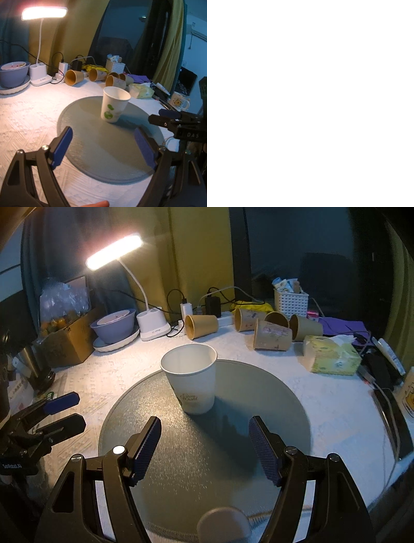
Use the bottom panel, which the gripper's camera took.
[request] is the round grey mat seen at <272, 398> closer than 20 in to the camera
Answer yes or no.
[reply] yes
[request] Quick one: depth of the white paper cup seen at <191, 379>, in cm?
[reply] 17.4
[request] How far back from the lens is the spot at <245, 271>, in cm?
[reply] 45.3
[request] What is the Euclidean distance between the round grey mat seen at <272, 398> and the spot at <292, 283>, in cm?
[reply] 39.6
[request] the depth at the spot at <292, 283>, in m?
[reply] 0.379
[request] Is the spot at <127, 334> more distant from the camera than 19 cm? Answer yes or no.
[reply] yes
